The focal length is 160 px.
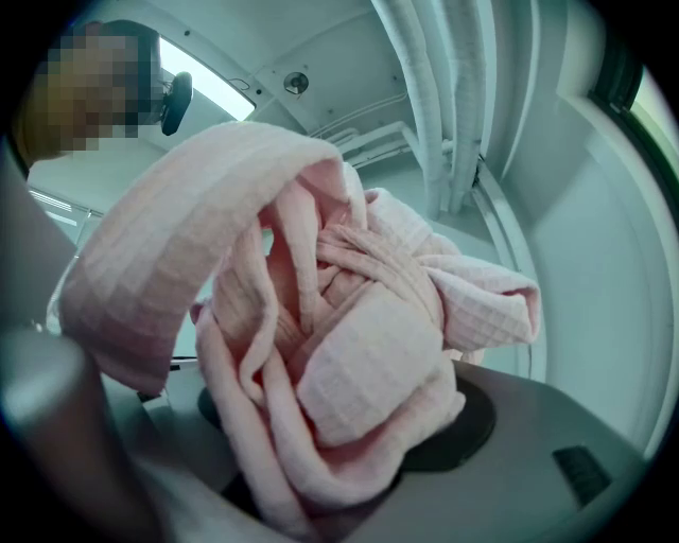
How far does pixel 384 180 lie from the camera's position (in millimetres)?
1312

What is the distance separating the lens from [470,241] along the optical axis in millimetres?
915

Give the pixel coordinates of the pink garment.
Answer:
(340, 319)

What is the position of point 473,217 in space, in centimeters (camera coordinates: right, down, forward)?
(92.9, -37.5, 91.0)

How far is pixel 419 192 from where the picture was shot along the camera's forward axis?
3.732ft

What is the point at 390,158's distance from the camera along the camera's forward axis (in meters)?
1.297

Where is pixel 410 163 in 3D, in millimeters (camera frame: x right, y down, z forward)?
(603, -946, 1196)

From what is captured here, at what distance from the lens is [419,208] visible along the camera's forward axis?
3.703ft

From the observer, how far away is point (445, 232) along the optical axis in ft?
3.326

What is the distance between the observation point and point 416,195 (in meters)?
1.151

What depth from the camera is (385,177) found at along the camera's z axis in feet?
4.298
